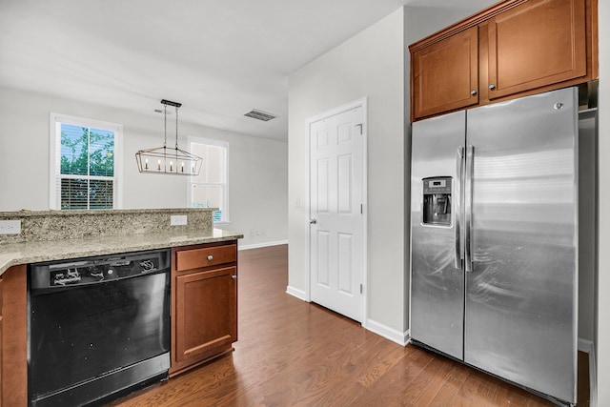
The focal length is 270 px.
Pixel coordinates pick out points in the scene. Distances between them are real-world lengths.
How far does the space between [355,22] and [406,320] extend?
2.72m

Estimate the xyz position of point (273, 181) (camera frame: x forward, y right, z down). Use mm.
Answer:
(7449, -865, -594)

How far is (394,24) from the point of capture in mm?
2402

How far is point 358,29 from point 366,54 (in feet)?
0.86

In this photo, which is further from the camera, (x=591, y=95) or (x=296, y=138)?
(x=296, y=138)

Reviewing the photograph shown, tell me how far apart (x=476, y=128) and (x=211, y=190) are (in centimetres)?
558

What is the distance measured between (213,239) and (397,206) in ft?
5.06

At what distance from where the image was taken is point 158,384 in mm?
1799

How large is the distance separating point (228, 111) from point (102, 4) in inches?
112

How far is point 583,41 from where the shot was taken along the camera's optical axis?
1.52m

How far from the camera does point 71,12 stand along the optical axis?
95.3 inches

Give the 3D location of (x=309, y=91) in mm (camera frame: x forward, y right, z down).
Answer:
(3295, 51, -1337)

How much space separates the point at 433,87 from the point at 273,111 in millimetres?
3466

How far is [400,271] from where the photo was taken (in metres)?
2.36

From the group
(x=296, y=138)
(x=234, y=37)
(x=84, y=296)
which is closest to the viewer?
(x=84, y=296)

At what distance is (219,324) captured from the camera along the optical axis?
204 cm

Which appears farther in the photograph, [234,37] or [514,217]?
[234,37]

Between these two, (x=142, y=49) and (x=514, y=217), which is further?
(x=142, y=49)

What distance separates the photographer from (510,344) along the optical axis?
1733 mm

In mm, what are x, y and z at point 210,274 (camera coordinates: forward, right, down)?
(1970, -680, 505)

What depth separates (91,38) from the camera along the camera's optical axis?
2.79m

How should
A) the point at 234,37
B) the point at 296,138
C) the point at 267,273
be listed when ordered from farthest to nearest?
the point at 267,273 → the point at 296,138 → the point at 234,37

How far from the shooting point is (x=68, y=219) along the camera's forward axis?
6.19 ft
